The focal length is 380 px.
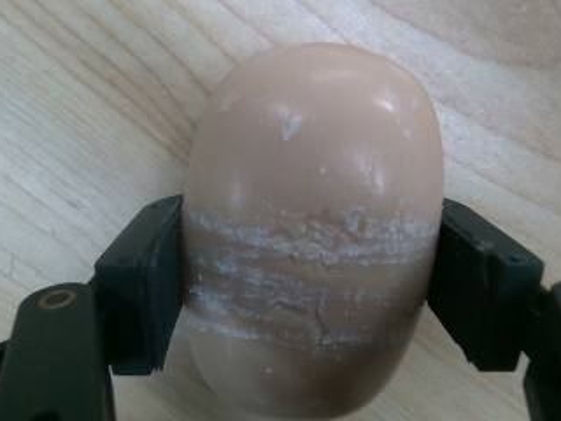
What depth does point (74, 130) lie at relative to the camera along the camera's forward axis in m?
0.096

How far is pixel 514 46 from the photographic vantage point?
0.301 ft

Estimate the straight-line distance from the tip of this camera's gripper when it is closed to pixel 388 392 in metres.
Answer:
0.058

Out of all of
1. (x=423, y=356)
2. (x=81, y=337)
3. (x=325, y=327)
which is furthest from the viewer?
(x=423, y=356)

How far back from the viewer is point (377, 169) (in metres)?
0.071

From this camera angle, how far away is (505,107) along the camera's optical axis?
0.096 meters

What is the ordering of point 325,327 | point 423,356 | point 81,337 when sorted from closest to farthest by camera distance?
1. point 81,337
2. point 325,327
3. point 423,356

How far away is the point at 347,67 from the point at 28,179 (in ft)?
0.279

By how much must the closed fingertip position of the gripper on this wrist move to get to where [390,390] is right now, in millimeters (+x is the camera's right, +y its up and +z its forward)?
(26, -51, 8)

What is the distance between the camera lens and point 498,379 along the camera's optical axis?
0.120 m

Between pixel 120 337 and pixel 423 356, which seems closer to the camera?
pixel 120 337

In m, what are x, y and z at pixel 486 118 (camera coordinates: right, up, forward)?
(0.052, 0.023, 0.097)

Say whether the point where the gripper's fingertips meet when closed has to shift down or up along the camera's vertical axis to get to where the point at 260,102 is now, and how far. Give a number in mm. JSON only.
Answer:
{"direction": "up", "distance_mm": 27}

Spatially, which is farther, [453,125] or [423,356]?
[423,356]

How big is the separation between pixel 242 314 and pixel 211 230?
0.062 ft

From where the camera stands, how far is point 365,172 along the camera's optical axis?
7.0cm

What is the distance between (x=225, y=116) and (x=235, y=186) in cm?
1.4

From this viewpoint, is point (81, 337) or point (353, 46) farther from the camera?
point (353, 46)

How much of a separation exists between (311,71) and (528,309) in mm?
60

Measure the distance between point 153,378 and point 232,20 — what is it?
0.104 m

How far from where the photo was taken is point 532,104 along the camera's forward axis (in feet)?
0.315

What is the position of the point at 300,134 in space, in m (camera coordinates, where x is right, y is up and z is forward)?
(0.004, 0.014, 0.070)

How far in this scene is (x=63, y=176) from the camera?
0.324 ft

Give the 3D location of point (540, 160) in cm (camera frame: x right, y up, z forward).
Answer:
(6.9, 1.3, 10.0)

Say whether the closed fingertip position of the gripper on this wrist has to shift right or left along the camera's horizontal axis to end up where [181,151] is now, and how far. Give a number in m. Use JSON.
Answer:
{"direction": "left", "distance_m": 0.034}

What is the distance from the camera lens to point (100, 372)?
5.3 centimetres

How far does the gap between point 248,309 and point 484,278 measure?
47mm
